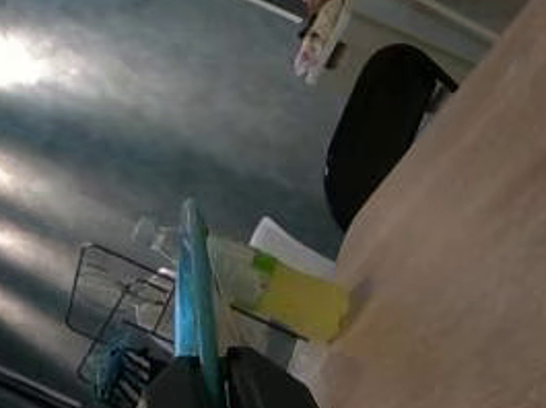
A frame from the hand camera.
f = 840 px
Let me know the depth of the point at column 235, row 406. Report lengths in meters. around 0.090 meters
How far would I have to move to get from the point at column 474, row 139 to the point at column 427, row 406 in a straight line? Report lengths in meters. around 0.272 meters
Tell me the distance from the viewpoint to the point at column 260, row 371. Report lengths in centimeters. around 9.4 centimeters
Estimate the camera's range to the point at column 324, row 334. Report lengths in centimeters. around 81.6 centimeters
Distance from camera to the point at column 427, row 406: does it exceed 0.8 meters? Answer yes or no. no
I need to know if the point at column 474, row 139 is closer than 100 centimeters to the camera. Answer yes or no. yes
